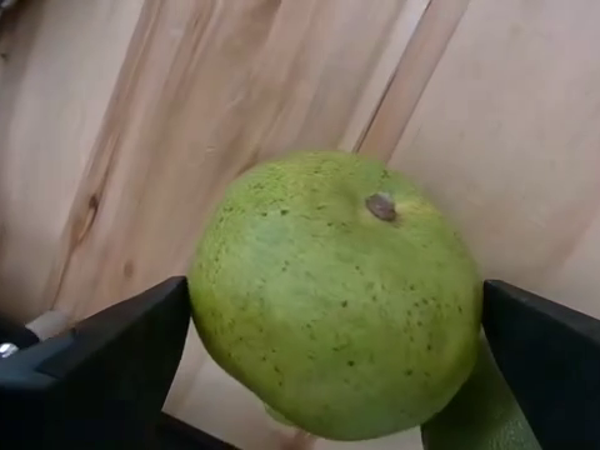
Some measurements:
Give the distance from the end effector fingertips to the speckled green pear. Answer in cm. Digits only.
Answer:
3.1
